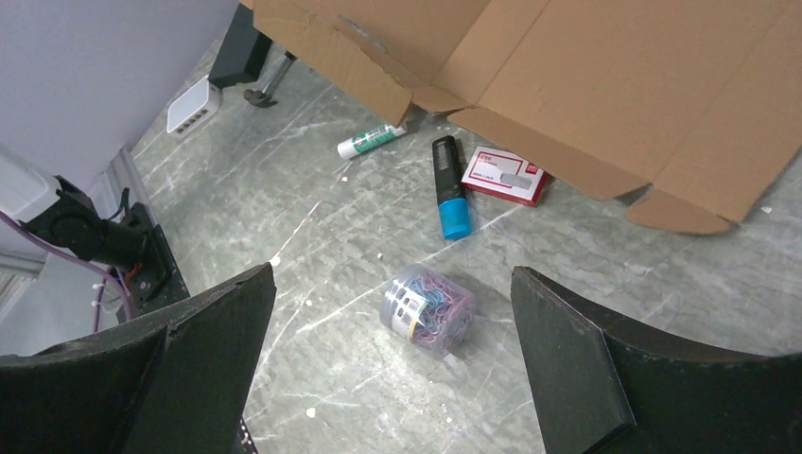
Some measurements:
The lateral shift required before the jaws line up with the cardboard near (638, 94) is 0.193 m right.
